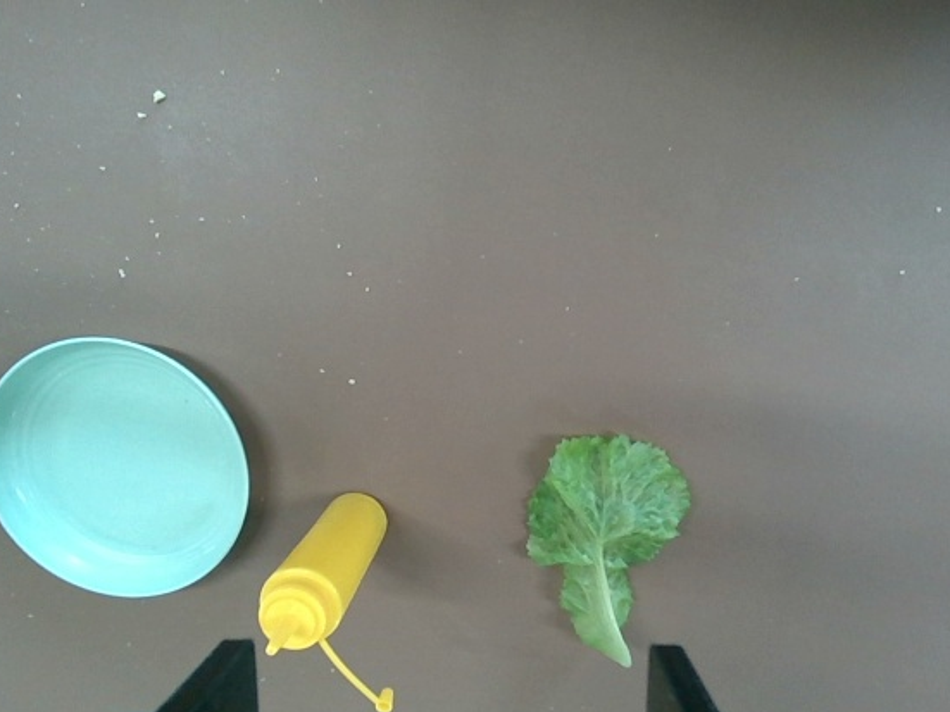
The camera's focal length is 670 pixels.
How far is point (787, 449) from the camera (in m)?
0.48
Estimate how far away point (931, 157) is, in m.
0.42
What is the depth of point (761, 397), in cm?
46.9
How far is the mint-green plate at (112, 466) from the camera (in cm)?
46.6
